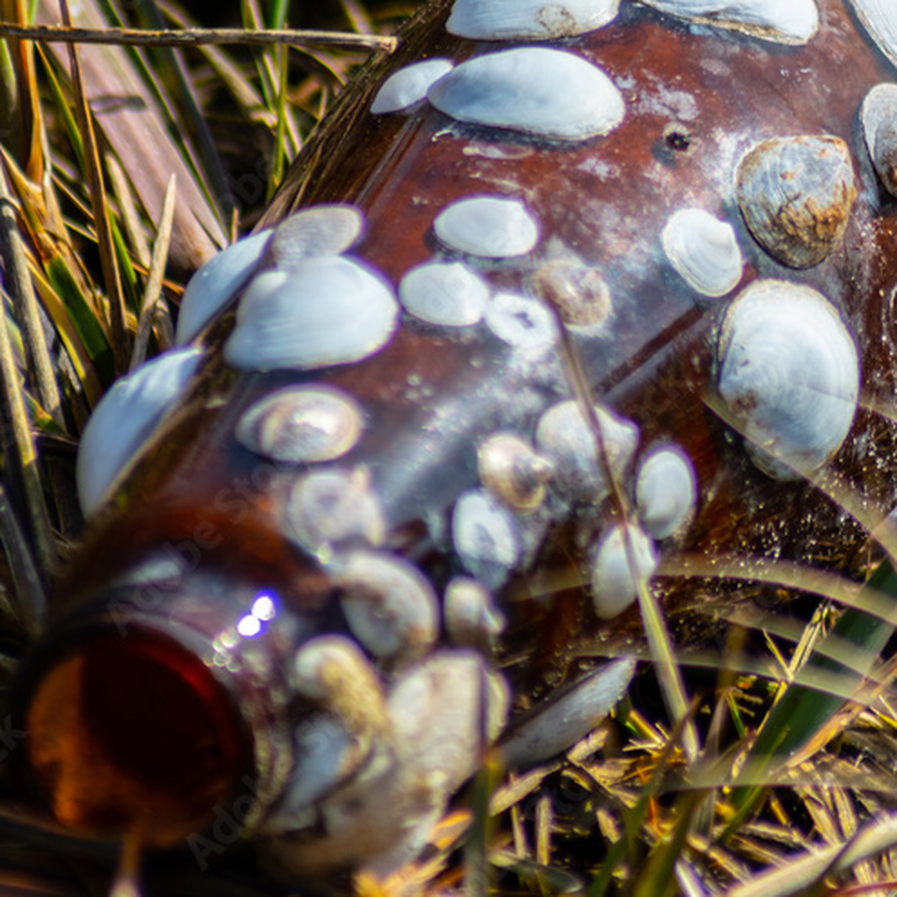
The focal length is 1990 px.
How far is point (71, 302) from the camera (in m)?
0.20
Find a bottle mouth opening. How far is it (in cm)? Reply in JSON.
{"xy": [134, 736], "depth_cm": 16.1}
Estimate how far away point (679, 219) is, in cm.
17.8
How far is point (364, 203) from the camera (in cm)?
17.8
